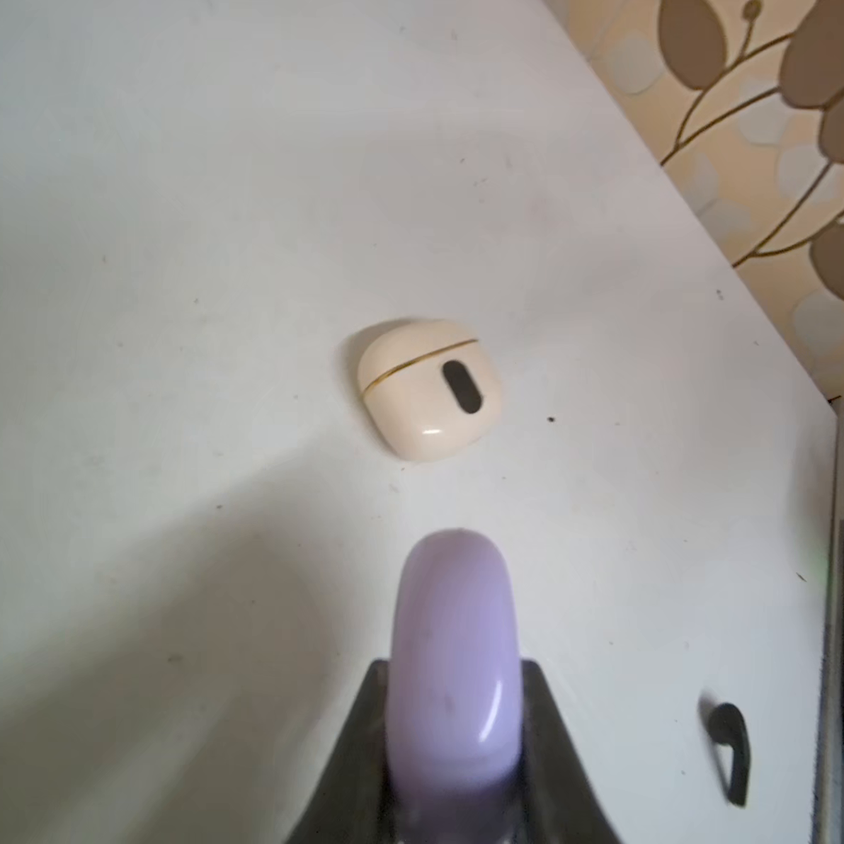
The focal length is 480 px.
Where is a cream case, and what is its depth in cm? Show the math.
Position in the image: (430, 385)
Opposite edges: (397, 327), (462, 447)
Size in pixels = √((462 - 397)² + (447 - 327)²) = 136 px
Real size ≈ 4.3 cm
Depth = focal length × real size / size in pixels = 480 × 4.3 / 136 = 15.2 cm
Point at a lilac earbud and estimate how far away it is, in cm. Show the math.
Position in the image: (453, 694)
Opposite edges: (388, 687), (522, 687)
Size in pixels = 522 - 388 = 134 px
Real size ≈ 2.4 cm
Depth = focal length × real size / size in pixels = 480 × 2.4 / 134 = 8.6 cm
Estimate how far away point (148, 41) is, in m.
0.173
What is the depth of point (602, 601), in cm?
18.7
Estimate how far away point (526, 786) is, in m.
0.070
